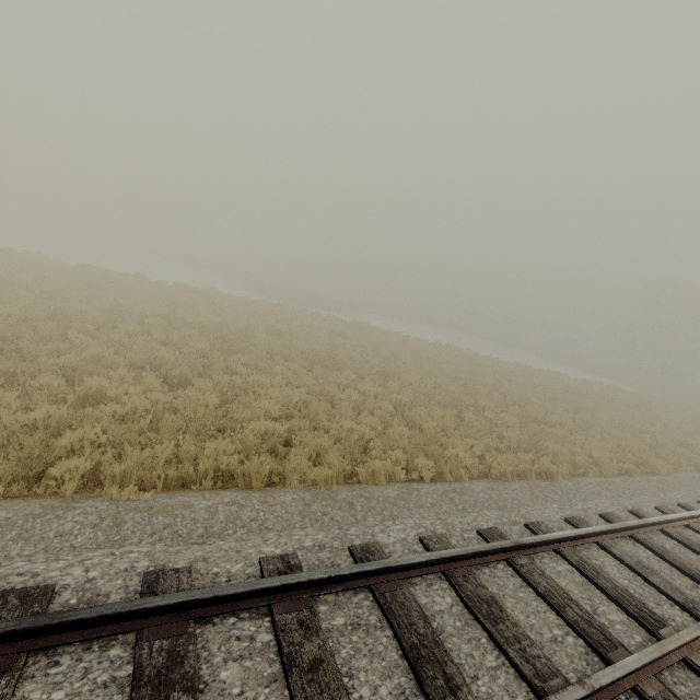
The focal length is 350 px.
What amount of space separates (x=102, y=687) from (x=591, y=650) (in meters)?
4.57

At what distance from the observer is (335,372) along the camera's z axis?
13109 millimetres

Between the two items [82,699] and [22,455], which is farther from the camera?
[22,455]

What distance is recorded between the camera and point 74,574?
10.3ft

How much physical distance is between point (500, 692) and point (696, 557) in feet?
18.6

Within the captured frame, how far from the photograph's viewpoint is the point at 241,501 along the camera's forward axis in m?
4.82

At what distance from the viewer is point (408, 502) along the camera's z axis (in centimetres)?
579

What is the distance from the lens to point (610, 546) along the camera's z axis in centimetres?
566

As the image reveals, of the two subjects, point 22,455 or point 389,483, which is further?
point 389,483

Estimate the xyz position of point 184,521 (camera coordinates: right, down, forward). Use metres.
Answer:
(-2.00, 2.07, 4.23)

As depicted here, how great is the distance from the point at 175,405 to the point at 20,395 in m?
2.63

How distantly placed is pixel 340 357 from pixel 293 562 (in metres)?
11.6

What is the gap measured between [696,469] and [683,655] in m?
13.4

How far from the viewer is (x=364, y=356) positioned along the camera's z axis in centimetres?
1716

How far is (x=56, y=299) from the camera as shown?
44.3 ft

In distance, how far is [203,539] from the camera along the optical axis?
400cm

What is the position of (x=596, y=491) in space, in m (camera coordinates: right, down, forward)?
(5.73, 3.29, 8.12)

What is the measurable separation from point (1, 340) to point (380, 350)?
1485cm

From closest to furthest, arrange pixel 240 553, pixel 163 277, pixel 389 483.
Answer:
pixel 240 553 < pixel 389 483 < pixel 163 277

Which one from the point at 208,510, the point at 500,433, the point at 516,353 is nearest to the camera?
the point at 208,510

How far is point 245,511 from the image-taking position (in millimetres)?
4656

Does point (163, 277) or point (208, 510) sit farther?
point (163, 277)
